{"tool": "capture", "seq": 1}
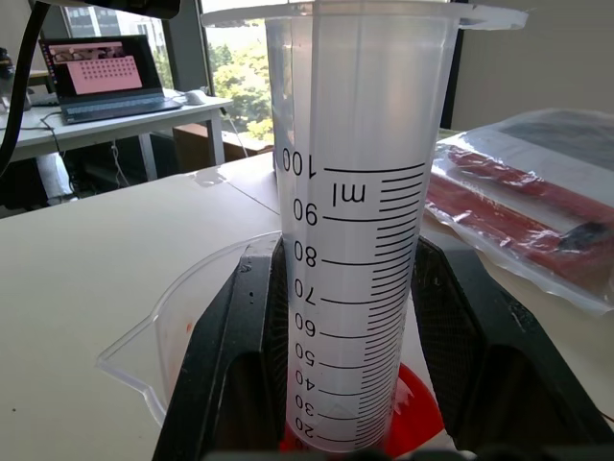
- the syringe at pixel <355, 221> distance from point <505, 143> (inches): 14
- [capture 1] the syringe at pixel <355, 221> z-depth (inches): 3
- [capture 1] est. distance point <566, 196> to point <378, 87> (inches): 12
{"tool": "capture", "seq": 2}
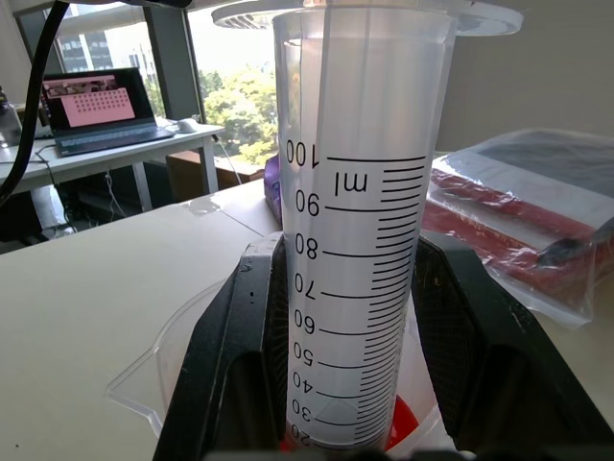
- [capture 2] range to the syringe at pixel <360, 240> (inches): 3
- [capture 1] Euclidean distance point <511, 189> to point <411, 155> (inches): 12
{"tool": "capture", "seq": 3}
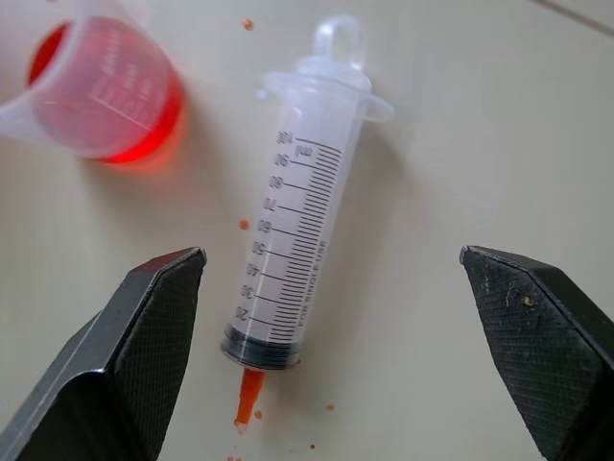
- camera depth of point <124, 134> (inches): 6
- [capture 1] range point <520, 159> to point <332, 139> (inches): 14
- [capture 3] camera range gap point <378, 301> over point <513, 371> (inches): 4
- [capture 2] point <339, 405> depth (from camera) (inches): 4
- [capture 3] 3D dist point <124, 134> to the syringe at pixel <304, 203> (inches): 3
